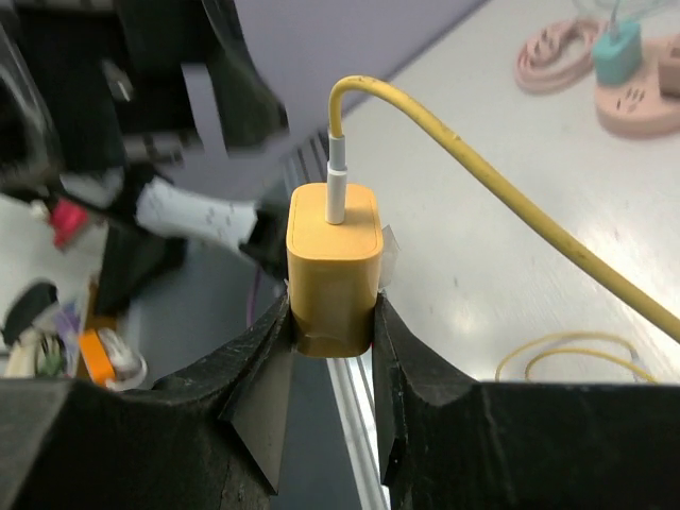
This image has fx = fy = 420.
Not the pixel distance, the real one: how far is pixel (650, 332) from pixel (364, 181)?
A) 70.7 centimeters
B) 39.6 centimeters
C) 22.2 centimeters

B)

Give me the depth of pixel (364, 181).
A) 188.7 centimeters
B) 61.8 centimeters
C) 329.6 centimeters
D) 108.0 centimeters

B)

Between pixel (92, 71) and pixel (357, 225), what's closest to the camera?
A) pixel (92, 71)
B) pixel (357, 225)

B)

